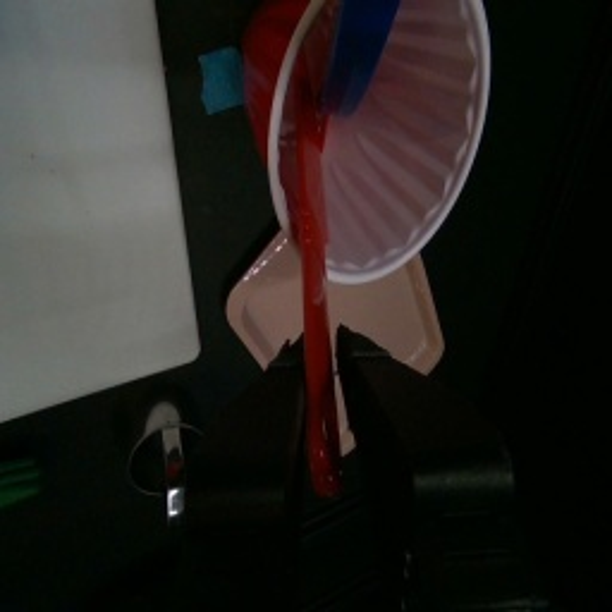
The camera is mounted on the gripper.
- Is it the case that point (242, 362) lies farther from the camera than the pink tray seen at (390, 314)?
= Nope
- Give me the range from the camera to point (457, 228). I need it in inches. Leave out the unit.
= 14.2
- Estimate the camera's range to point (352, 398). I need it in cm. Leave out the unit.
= 12.0
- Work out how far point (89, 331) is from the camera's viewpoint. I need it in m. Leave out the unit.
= 0.244
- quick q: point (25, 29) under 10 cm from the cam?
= Nope
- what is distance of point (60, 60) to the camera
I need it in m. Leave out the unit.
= 0.180
